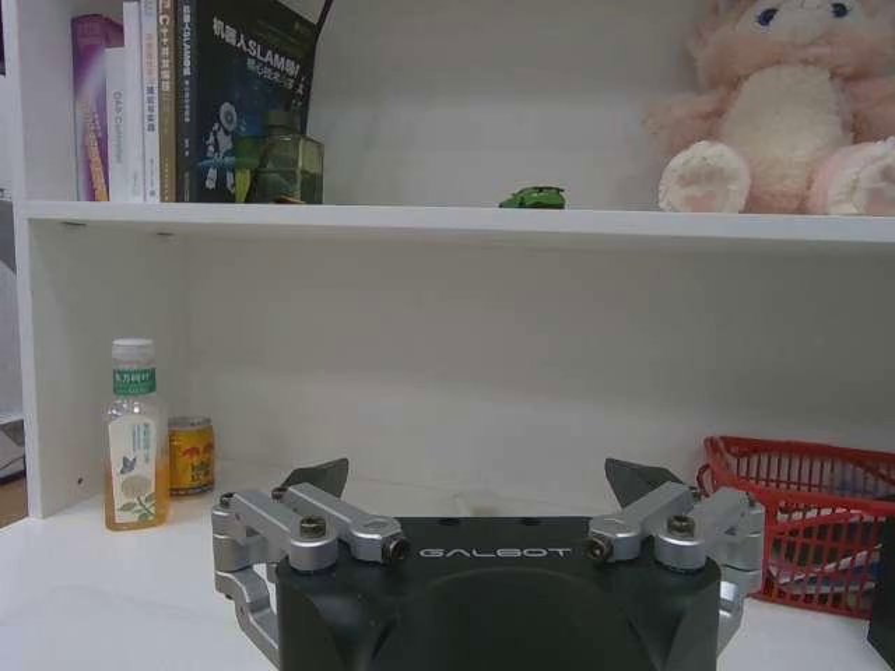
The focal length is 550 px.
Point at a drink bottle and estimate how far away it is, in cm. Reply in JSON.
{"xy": [133, 435], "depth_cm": 57.6}
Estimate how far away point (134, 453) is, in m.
0.579
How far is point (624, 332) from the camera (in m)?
0.668
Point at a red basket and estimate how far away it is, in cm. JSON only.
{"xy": [797, 519], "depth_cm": 47.5}
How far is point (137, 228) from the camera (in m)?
0.679
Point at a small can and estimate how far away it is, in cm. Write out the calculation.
Location: (190, 453)
Opposite edges: (191, 418), (191, 495)
Apparent size = 495 - 418 = 77 px
Real size ≈ 9.4 cm
Depth = focal length × real size / apparent size = 550 × 9.4 / 77 = 67.1 cm
